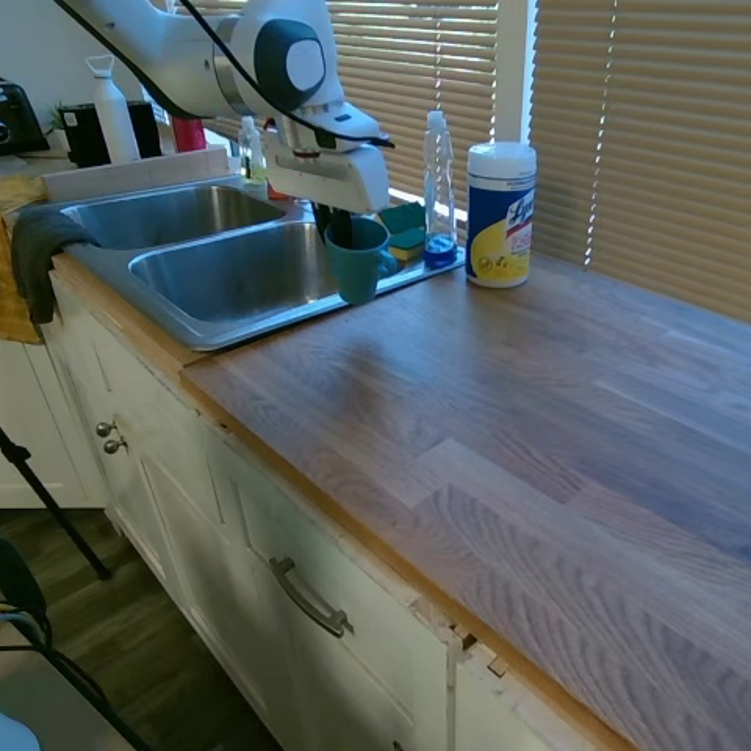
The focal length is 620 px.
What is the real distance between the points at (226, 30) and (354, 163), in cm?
17.8
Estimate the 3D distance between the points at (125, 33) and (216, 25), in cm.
8.2
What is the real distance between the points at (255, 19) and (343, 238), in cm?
28.8
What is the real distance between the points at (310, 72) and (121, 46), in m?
0.173
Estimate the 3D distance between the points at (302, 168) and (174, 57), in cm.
19.9
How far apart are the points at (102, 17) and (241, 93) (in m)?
0.125
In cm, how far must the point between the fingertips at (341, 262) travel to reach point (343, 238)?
4.3
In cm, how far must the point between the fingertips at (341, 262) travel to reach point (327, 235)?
4.5
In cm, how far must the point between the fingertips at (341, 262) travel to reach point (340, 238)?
4.6
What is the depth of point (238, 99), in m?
0.621
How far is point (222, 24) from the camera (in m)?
0.599
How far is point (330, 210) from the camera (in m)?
0.801
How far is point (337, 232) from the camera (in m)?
0.816
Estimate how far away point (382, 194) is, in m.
0.743
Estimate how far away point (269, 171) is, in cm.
83.0
